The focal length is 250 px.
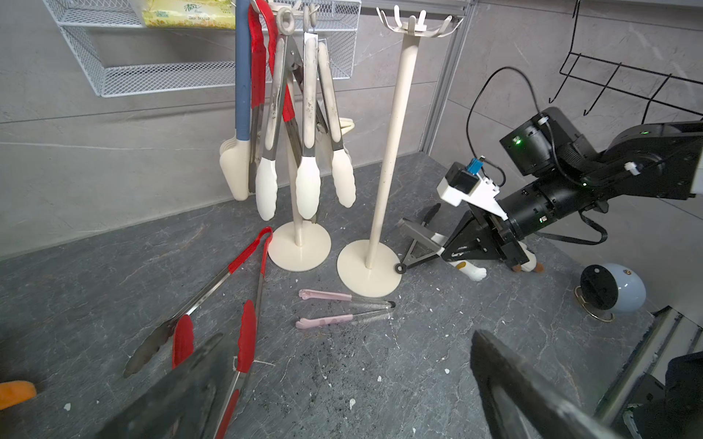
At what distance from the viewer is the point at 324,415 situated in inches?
13.55

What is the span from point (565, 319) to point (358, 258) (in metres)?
0.420

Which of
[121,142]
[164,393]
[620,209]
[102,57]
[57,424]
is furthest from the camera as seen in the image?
[620,209]

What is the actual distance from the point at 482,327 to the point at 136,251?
2.295 feet

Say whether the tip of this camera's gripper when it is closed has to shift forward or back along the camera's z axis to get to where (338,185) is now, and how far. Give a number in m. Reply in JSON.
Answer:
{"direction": "forward", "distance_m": 0.302}

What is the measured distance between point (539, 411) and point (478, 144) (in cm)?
85.9

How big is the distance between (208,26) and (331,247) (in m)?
0.419

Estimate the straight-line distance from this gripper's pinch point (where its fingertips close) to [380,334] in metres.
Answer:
0.373

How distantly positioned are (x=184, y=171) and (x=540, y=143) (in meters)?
0.679

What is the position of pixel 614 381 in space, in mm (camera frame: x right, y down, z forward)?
(438, 267, 408)

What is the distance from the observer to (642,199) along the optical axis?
0.518m

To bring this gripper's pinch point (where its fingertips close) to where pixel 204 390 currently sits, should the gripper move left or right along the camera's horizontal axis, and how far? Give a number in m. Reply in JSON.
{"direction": "left", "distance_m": 0.047}

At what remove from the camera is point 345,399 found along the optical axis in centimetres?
36.0

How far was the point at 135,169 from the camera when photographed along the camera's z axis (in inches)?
20.54

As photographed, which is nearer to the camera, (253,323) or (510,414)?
(510,414)

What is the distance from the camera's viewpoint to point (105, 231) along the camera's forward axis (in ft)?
1.763

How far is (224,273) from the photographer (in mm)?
484

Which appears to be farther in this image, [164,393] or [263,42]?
[263,42]

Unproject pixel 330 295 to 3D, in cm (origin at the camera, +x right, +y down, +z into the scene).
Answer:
(-3.8, 15.1, 46.5)

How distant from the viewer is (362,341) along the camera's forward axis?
420 millimetres

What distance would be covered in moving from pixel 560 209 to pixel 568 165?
52 mm

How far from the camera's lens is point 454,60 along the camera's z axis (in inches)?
30.52

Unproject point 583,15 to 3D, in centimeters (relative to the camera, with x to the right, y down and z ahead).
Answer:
(49.1, -38.3, 51.7)

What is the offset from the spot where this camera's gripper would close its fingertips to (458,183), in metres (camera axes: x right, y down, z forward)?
(0.140, -0.083, 0.227)

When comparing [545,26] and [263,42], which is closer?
[263,42]

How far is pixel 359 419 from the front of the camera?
0.344m

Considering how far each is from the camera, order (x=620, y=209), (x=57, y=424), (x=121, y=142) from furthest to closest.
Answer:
(x=620, y=209) > (x=121, y=142) > (x=57, y=424)
